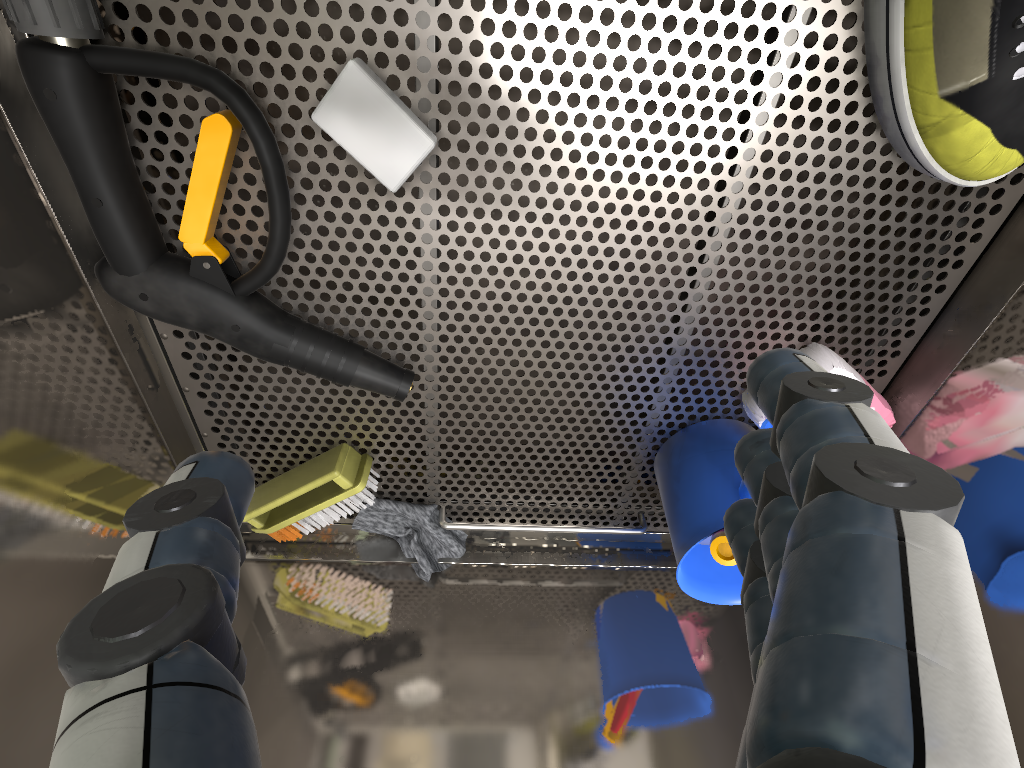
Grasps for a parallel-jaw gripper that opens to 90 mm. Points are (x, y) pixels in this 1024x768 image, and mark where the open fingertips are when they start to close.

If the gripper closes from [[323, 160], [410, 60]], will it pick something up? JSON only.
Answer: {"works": true}

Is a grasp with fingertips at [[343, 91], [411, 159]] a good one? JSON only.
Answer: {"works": false, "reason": "too_narrow"}

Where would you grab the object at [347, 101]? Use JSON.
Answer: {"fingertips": [[348, 164], [411, 83]]}

